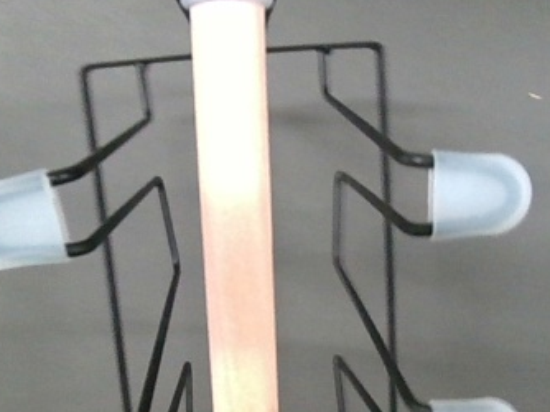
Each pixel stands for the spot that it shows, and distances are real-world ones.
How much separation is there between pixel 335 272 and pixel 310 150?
0.080 metres

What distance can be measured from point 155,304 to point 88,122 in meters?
0.121

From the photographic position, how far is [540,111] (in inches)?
15.89

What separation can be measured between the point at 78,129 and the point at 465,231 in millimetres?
307

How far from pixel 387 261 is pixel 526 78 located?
0.142 metres

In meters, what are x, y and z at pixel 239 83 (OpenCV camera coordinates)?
(-0.006, -0.022, 0.119)

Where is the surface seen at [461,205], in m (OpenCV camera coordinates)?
(0.043, 0.000, 0.147)

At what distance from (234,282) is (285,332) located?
0.307 meters

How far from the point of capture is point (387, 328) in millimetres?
422

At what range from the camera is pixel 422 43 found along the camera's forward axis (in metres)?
0.397

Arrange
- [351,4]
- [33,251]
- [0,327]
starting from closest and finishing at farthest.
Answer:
1. [33,251]
2. [351,4]
3. [0,327]

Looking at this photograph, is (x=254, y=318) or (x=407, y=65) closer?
(x=254, y=318)

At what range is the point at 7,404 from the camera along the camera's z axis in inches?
16.79

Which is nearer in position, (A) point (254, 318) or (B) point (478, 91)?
(A) point (254, 318)

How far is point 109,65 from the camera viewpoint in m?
0.397

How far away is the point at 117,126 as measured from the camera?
0.403 metres

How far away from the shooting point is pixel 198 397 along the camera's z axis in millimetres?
428

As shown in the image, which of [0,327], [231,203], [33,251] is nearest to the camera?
[231,203]

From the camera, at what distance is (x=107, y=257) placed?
1.340 ft

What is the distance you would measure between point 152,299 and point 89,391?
0.079 m

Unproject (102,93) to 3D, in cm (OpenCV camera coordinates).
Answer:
(-10.4, -6.7, 40.0)

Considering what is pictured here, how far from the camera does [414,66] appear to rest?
399 mm

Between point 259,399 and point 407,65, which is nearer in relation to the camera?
point 259,399
